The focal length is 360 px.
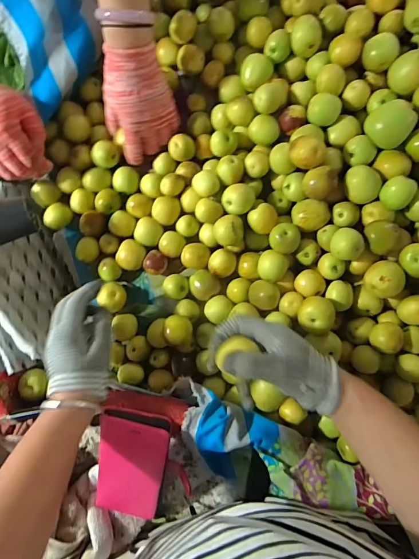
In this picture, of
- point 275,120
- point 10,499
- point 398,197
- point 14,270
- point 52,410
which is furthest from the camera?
point 14,270

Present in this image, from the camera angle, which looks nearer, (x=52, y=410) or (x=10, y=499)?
(x=10, y=499)

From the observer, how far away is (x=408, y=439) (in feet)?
1.025

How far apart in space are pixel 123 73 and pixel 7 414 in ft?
1.437

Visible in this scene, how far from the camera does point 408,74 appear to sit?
1.317 ft

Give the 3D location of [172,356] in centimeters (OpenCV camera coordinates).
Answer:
(-5.0, 10.4, 48.1)

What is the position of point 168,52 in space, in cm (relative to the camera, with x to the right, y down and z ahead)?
(-5.7, -31.6, 49.6)

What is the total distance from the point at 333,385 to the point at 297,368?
3.9 centimetres

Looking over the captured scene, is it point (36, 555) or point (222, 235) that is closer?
point (36, 555)

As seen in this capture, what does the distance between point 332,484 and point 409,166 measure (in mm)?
371

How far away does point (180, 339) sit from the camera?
445mm

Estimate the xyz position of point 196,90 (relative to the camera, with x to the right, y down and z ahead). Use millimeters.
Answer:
(-19, -267, 501)

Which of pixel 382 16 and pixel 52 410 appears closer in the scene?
pixel 52 410

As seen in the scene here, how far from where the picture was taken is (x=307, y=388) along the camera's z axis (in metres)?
0.327

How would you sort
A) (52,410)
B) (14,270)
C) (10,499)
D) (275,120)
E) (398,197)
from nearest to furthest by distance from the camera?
(10,499) < (52,410) < (398,197) < (275,120) < (14,270)

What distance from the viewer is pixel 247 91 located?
0.477 m

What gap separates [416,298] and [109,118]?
1.465 ft

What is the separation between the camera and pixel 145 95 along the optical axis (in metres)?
0.440

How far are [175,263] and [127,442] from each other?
234 mm

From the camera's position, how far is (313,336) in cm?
41.6

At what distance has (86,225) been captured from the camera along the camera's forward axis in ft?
1.629

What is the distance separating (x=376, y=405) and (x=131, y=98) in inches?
16.96

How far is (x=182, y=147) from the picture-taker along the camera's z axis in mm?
473
